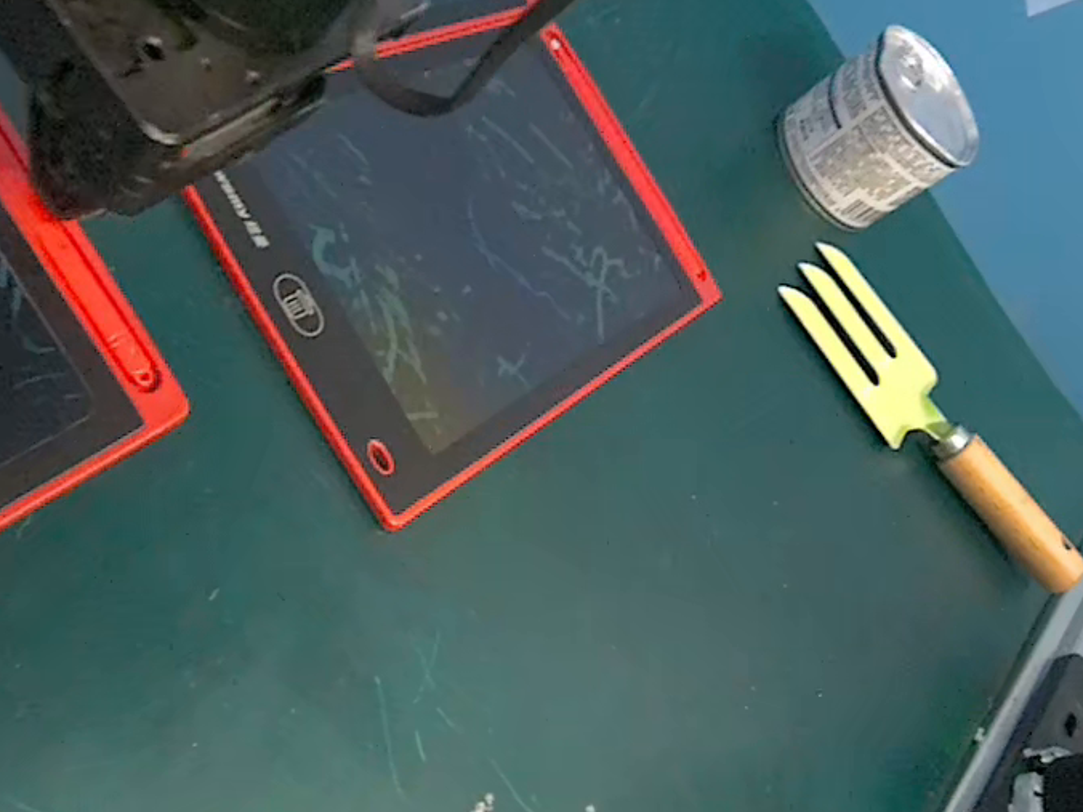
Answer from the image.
gripper opening for the can (centimetres): 9
